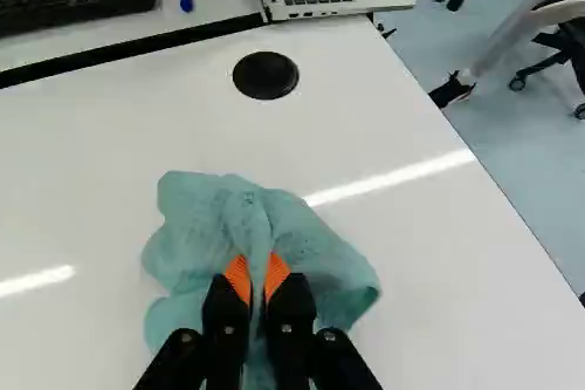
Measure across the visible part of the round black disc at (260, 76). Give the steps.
Real span ≈ 8.9 cm
Opposite edges: (232, 76), (298, 76)
Span in pixels = 298 - 232 = 66 px
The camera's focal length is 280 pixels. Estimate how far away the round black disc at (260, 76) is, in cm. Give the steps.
Distance = focal length · real span / span in pixels = 280 · 8.9 / 66 = 37.8 cm
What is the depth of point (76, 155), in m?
0.325
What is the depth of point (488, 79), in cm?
144.1
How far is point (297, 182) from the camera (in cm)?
30.8
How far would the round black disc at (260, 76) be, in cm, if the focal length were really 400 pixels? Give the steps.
Distance = focal length · real span / span in pixels = 400 · 8.9 / 66 = 53.9 cm
